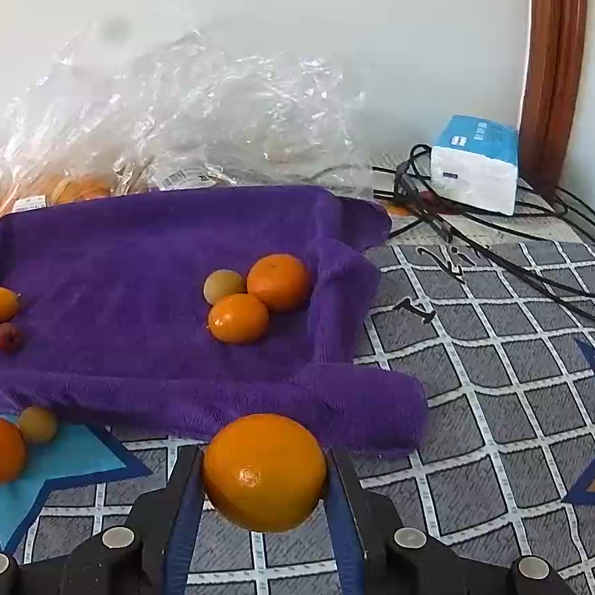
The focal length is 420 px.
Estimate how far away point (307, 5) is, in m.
0.340
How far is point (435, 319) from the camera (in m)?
0.256
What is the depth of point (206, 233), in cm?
34.6
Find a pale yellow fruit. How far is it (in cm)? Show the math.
Position in the image: (222, 285)
Endpoints: (203, 292), (242, 276)
Size in pixels = sqrt((242 - 203)^2 + (292 - 276)^2) = 42 px
Physical size ≈ 2.8 cm
Depth = focal length * physical size / size in pixels = 420 * 2.8 / 42 = 28.0 cm
